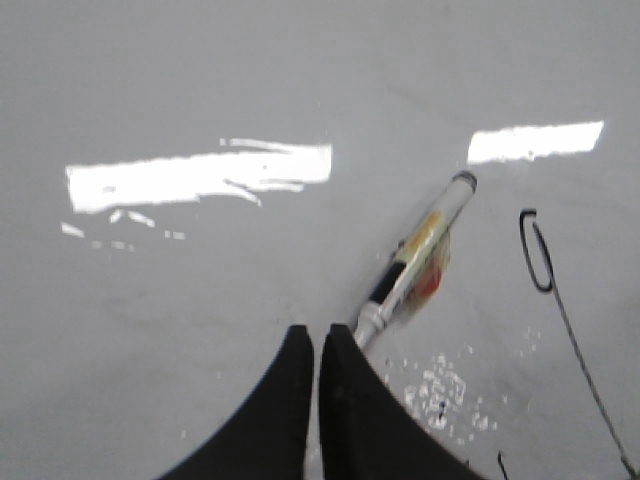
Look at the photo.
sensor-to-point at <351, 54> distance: 33.5 centimetres
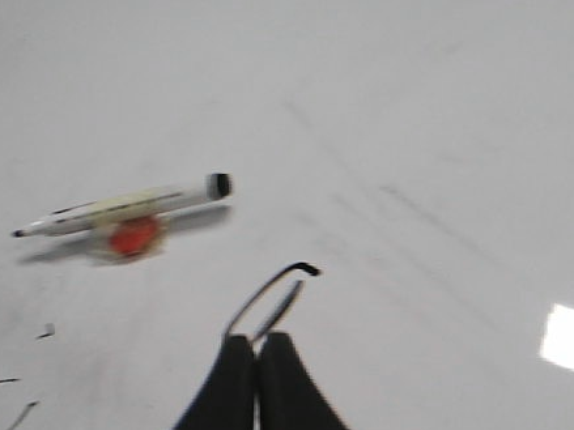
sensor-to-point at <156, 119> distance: 42.8 centimetres
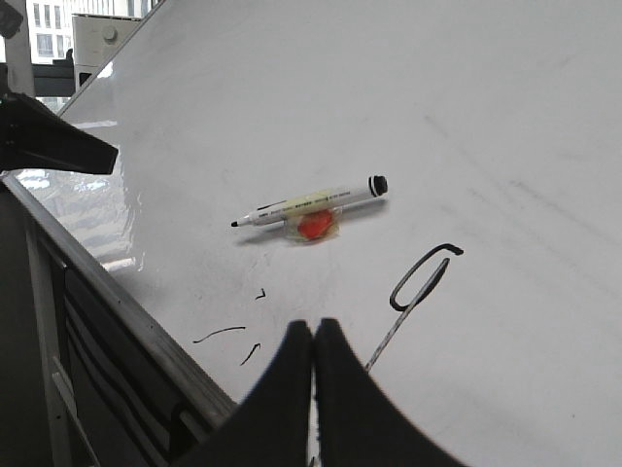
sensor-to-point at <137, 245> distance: 49.8 centimetres
